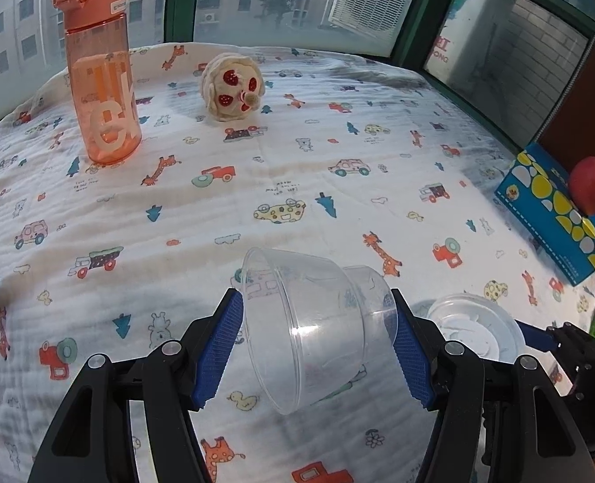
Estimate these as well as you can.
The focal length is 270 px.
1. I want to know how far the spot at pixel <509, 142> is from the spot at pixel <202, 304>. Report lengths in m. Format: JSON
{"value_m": 0.724}
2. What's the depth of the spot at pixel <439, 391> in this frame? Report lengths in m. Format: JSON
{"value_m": 0.063}
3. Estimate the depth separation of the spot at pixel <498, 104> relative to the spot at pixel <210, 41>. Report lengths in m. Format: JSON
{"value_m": 0.436}
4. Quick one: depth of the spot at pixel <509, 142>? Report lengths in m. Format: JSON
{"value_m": 0.495}
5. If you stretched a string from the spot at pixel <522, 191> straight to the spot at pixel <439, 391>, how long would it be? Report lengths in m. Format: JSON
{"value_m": 0.396}
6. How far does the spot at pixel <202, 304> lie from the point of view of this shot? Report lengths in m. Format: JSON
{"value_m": 0.191}
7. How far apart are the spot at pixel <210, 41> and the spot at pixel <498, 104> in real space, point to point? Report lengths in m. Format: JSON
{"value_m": 1.152}
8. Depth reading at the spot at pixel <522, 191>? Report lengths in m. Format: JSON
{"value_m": 0.301}
